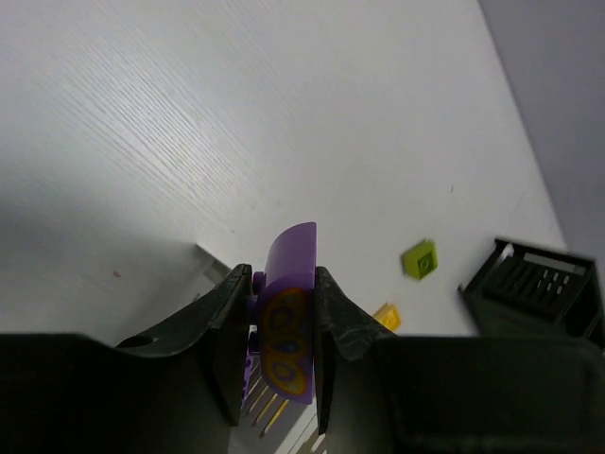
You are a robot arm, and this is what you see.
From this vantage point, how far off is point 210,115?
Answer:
307 mm
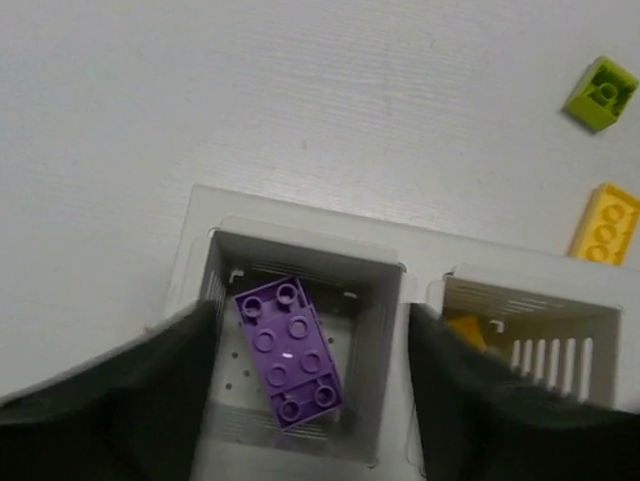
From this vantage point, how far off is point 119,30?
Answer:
342 mm
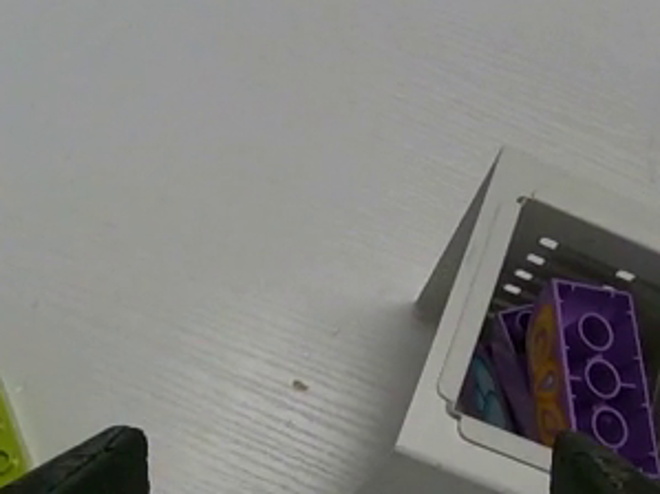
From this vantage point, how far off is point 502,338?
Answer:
297 mm
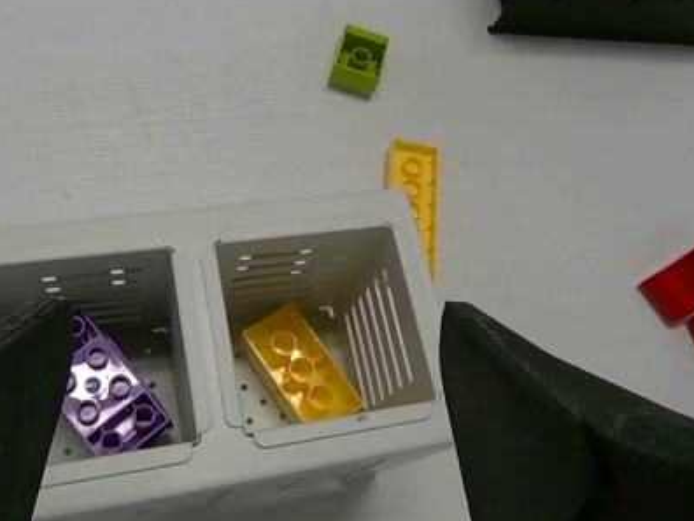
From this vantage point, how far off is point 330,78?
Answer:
462 mm
